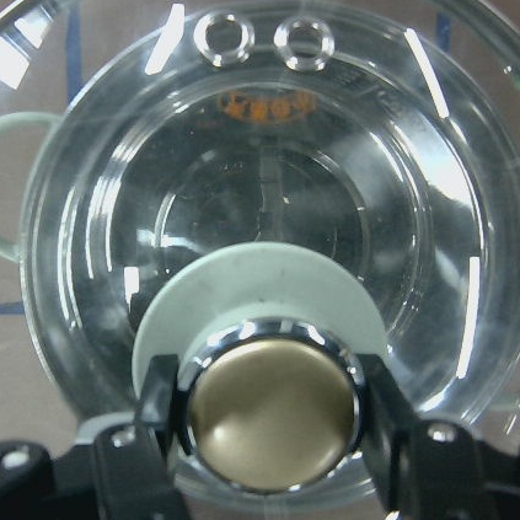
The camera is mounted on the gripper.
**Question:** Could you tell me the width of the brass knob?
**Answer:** 3.8 centimetres

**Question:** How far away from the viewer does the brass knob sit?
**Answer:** 13.1 centimetres

